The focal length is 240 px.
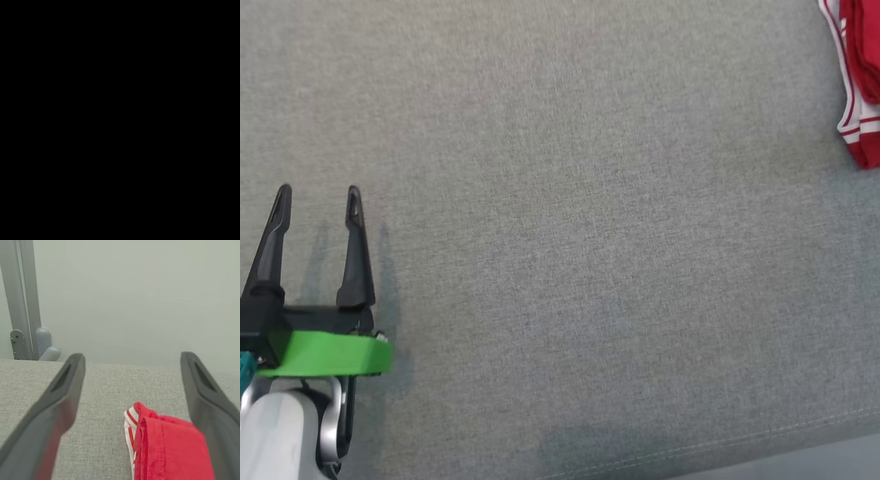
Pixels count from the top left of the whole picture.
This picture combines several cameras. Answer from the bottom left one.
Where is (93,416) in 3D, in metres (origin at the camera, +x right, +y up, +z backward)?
(-0.028, -0.061, -0.267)

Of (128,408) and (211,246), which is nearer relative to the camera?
(128,408)

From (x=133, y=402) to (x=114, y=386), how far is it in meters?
0.03

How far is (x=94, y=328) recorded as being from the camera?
58.3 cm

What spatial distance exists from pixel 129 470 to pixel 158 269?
39.5 centimetres

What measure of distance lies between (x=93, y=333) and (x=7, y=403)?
351mm

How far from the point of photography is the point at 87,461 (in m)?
0.23

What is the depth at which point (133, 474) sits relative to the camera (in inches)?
8.60

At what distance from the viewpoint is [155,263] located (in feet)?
1.56

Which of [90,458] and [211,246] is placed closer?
[90,458]

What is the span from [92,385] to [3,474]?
0.25 m

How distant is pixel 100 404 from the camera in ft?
0.93

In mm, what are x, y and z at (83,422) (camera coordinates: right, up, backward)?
(-38, -65, -259)

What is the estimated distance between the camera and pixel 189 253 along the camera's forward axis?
46.5 centimetres

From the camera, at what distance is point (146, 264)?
1.567 feet

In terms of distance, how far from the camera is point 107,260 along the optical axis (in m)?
0.47

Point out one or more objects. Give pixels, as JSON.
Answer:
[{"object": "folded garment", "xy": [167, 468]}]
